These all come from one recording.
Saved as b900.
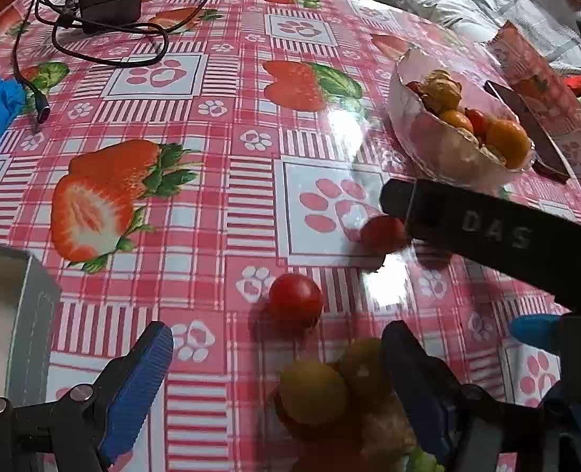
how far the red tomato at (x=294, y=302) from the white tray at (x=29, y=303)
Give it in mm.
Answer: about 106 millimetres
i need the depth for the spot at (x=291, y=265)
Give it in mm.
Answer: about 157 millimetres
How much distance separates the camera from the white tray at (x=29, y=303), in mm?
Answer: about 92 millimetres
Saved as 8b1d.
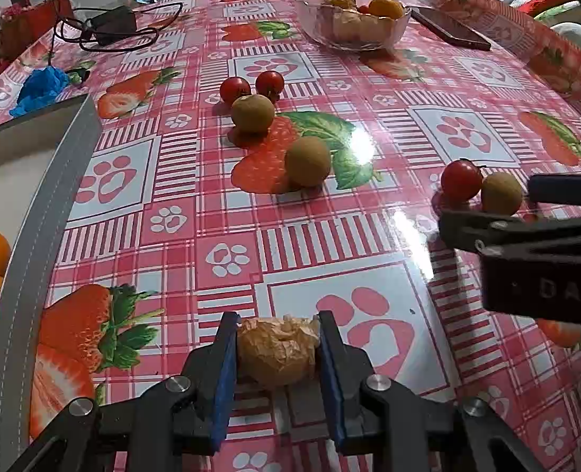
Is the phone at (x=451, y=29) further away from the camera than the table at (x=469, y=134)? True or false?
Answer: true
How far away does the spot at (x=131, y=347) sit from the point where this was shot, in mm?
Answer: about 120 millimetres
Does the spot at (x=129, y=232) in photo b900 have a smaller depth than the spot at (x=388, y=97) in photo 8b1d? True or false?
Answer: true
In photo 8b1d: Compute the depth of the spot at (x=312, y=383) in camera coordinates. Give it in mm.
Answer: about 114 millimetres
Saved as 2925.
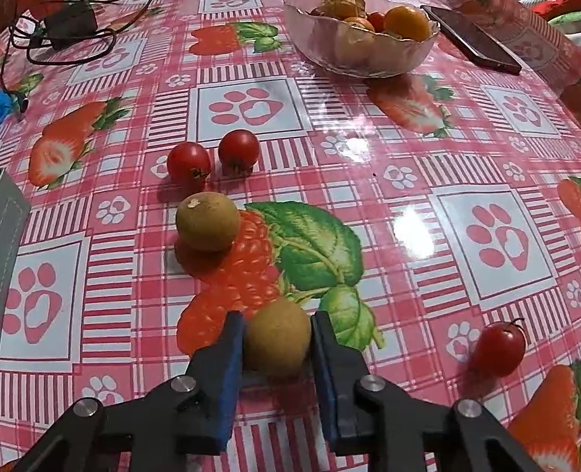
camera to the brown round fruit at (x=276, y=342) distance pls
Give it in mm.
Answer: about 102 millimetres
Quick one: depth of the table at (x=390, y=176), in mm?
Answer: about 172 millimetres
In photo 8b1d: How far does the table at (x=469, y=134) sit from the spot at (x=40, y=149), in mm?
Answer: about 342 millimetres
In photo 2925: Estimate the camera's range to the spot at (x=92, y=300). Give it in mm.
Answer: about 127 millimetres
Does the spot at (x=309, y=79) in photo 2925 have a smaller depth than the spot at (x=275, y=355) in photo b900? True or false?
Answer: false
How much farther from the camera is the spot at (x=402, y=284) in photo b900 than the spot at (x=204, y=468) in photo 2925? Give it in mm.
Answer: 69 millimetres
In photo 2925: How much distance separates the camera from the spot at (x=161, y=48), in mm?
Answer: about 251 millimetres
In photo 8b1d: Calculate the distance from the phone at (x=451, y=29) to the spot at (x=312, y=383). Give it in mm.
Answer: about 480 millimetres
